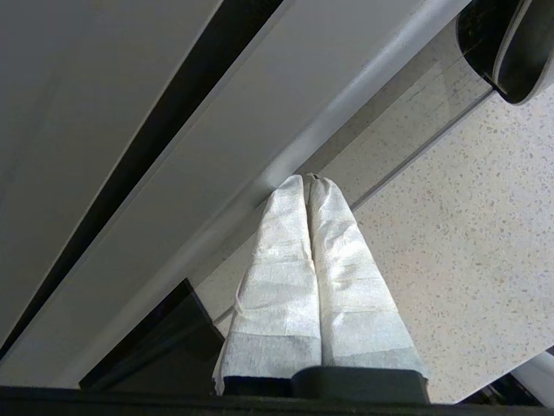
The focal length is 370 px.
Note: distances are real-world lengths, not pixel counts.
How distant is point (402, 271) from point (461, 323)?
0.070 meters

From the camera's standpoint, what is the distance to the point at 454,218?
1.139 ft

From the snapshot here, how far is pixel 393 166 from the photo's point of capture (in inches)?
14.37

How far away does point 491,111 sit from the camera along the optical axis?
32.4 cm

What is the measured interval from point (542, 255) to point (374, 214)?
0.478 ft

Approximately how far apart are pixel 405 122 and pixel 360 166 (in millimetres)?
59

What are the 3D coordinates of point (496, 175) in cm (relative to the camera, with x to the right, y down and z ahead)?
(19.2, -2.8, 32.9)

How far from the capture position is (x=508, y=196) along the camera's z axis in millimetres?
326

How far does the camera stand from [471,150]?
33.5 cm

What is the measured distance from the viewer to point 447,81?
1.091 ft

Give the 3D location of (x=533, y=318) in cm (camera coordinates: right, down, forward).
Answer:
(22.4, 9.6, 32.6)

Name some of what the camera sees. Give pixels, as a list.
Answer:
- black glass door (404, 115)

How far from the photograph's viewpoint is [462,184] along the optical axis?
13.45 inches

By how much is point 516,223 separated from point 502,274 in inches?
1.87

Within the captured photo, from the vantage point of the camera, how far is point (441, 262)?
35.5 cm
